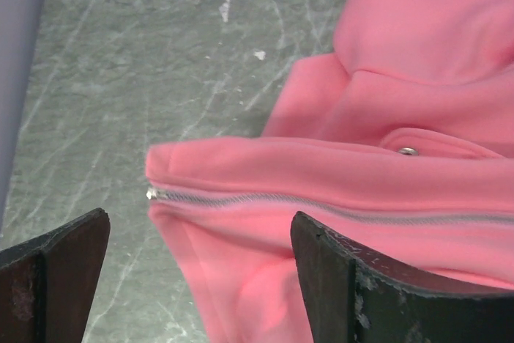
Along the gripper's pointing direction, the zipper lies ahead of the fingertips by 31 mm.
The zipper is positioned to the gripper's right.
